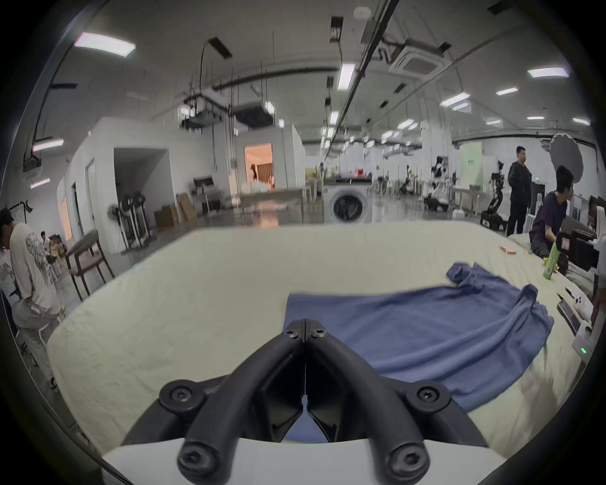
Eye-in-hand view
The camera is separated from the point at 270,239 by 82.1 cm.
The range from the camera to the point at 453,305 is 30.3 cm.
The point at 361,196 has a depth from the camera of 198.5 cm.
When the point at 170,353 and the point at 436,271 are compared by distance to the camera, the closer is the point at 170,353.
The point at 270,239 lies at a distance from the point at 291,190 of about 125.7 cm.
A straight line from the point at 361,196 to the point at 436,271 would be 168.5 cm long.
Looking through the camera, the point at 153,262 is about 61.2 cm away.
